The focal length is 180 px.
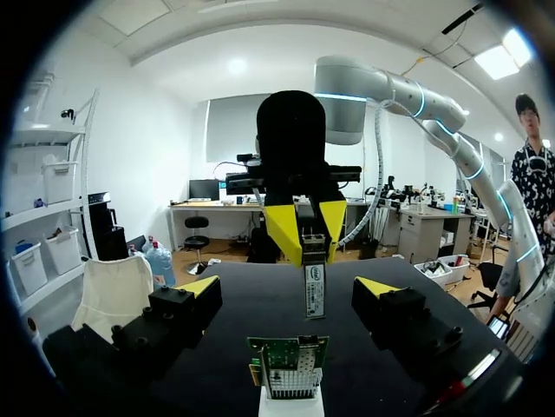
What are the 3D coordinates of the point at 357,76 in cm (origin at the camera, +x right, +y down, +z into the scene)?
(11.3, -21.6, 21.2)

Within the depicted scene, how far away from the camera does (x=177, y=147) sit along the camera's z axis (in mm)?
2431

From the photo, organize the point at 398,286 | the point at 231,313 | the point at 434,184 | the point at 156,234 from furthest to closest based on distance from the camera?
1. the point at 434,184
2. the point at 156,234
3. the point at 398,286
4. the point at 231,313

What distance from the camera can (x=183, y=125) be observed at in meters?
2.491

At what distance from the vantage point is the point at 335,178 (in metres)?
0.182

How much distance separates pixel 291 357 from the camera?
11.9cm

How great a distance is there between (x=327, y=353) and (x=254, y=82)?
10.064 feet

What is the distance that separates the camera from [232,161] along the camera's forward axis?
2.897 m

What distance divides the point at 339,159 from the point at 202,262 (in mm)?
2589

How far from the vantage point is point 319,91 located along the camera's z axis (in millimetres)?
254

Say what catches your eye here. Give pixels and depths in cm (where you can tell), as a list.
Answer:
- optical module [314,287]
- end circuit board [288,366]: 12.1 cm

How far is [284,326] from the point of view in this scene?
304mm

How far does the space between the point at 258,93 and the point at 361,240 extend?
2890mm

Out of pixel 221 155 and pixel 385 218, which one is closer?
pixel 385 218

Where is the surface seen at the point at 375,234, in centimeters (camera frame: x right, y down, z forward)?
(131.3, 31.3, 242.7)

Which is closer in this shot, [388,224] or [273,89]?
[388,224]

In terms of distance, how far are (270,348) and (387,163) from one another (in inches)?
127.59

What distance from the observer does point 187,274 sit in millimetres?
1844
